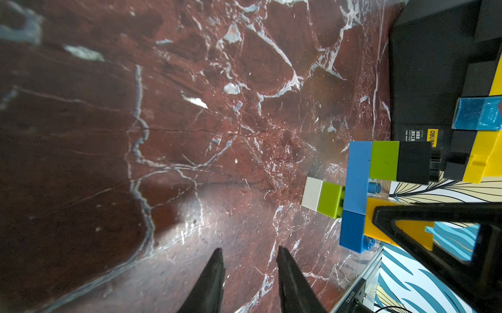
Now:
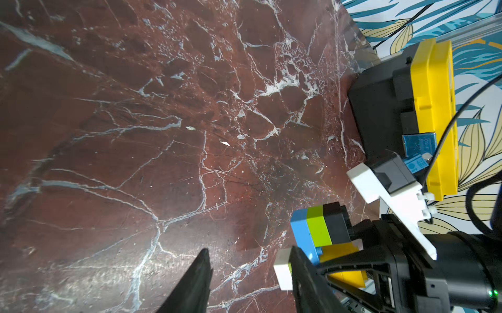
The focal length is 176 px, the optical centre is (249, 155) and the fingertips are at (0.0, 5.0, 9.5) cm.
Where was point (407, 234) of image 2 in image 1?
out of view
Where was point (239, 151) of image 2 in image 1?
[229, 120]
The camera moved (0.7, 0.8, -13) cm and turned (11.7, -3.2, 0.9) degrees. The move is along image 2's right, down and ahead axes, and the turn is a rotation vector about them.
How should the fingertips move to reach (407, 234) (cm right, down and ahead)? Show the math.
In image 1: out of view, so can't triangulate
Depth ≈ 17.9 cm
Right of the camera ≈ 16.2 cm
Down from the camera ≈ 7.6 cm
Offset = (right, down, depth) - fingertips = (16.2, 7.6, 17.9) - (0.0, 5.0, 9.5) = (16.2, 2.6, 8.4) cm
Would closing now pinch that exact spot? no
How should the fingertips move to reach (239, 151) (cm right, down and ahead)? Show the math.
In image 1: (229, 120)
Lens distortion: small
With the camera's turn undone = (229, 120) rotated by (-11.7, 3.2, -0.9) degrees = (239, 157)
Parallax in y = 157 - 151 = 6 px, too small to triangulate
Depth ≈ 25.3 cm
Right of the camera = (x - centre x) * depth / focal length = (239 - 249) * 25.3 / 176 = -1.4 cm
Down from the camera = (y - centre y) * depth / focal length = (151 - 155) * 25.3 / 176 = -0.6 cm
Offset = (right, down, depth) - fingertips = (-1.4, -0.6, 25.3) - (0.0, 5.0, 9.5) = (-1.4, -5.6, 15.8) cm
Would closing now pinch that exact spot? no
